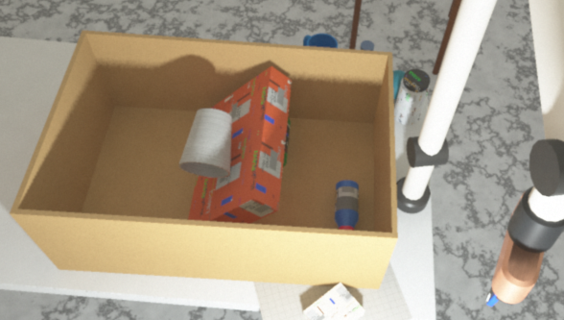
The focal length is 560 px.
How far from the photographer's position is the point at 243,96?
3.735ft

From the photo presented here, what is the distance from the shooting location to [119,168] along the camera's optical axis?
3.919 ft

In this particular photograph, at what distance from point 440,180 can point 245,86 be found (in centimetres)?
118.8

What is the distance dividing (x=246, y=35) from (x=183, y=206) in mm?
1533

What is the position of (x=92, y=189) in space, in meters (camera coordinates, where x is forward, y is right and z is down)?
(1.167, -0.383, 0.061)

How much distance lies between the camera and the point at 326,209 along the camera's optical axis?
1.133m

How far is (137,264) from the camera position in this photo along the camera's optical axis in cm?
102.6

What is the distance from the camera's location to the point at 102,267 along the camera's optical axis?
41.35 inches

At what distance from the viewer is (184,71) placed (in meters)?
1.170

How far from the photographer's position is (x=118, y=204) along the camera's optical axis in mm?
1147

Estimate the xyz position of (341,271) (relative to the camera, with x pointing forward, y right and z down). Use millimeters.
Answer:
(982, 106, 197)

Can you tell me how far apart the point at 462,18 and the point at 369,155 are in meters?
0.507

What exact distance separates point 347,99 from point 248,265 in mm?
425

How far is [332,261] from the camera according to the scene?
0.951 metres

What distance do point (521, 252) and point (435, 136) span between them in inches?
13.59

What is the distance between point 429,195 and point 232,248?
1.400 feet

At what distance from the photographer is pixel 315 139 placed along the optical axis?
123.1 cm

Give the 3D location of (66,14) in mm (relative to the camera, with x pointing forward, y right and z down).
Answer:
(2602, -962, -649)
